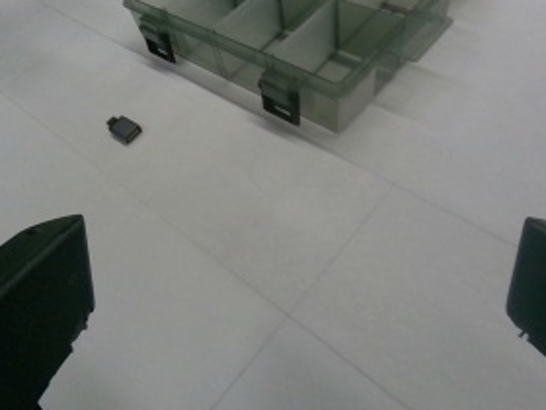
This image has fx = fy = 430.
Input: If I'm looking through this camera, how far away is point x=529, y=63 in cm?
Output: 26.7 cm
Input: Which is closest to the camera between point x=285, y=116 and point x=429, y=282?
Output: point x=429, y=282
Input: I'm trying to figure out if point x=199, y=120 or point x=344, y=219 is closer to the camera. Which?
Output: point x=344, y=219
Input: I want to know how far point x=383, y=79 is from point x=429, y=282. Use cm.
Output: 12.7 cm
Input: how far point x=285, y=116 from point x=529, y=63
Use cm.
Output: 15.5 cm
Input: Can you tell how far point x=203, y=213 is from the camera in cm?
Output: 24.5 cm
